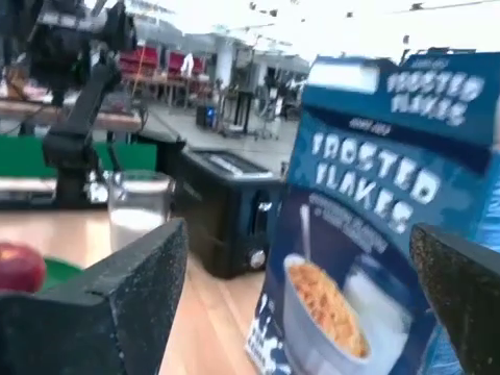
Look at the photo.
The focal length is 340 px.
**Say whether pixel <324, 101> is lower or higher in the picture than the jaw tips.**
higher

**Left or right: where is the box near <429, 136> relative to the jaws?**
right

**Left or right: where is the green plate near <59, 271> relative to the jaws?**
left

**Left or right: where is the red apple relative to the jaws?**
left

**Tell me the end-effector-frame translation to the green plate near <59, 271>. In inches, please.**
10.9 to the left, then 7.5 down, then 10.2 forward

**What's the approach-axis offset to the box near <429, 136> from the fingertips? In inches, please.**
4.3

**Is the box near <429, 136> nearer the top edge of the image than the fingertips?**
yes

